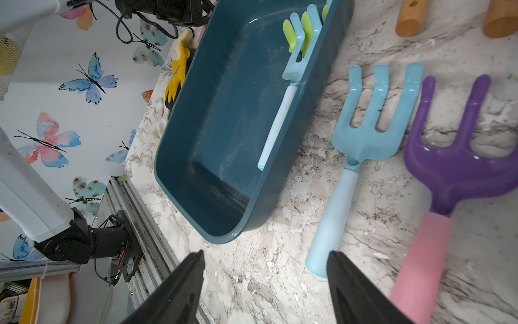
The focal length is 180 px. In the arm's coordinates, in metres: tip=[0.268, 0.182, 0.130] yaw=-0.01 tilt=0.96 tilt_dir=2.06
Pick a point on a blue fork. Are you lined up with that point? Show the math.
Blue fork: at (364, 139)
Spot straight below the gripper: (322, 248)
Error right in the picture ≈ 0.052 m
Error up in the picture ≈ 0.101 m
Picture right, in the arm's axes = (cos(yaw), sin(yaw)) = (cos(-0.01), sin(-0.01)) = (1.000, -0.010)
Picture up, in the arm's axes = (-sin(yaw), cos(yaw)) = (0.010, 1.000)
Move = error right · picture right + error up · picture up = 0.052 · (1.000, -0.010) + 0.101 · (0.010, 1.000) = (0.053, 0.100) m
New position = tip + move = (0.268, 0.182) + (0.053, 0.100) = (0.321, 0.282) m
Distance to move = √(0.053² + 0.100²) = 0.113 m
Lined up (within 0.02 m)? 0.113 ≥ 0.02, so no
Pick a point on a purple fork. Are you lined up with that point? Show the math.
Purple fork: at (459, 168)
Spot straight below the gripper: (322, 248)
Error right in the picture ≈ 0.113 m
Error up in the picture ≈ 0.060 m
Picture right, in the arm's axes = (cos(yaw), sin(yaw)) = (cos(-0.01), sin(-0.01)) = (1.000, -0.010)
Picture up, in the arm's axes = (-sin(yaw), cos(yaw)) = (0.010, 1.000)
Move = error right · picture right + error up · picture up = 0.113 · (1.000, -0.010) + 0.060 · (0.010, 1.000) = (0.114, 0.059) m
New position = tip + move = (0.268, 0.182) + (0.114, 0.059) = (0.382, 0.241) m
Distance to move = √(0.114² + 0.059²) = 0.128 m
Lined up (within 0.02 m)? 0.128 ≥ 0.02, so no
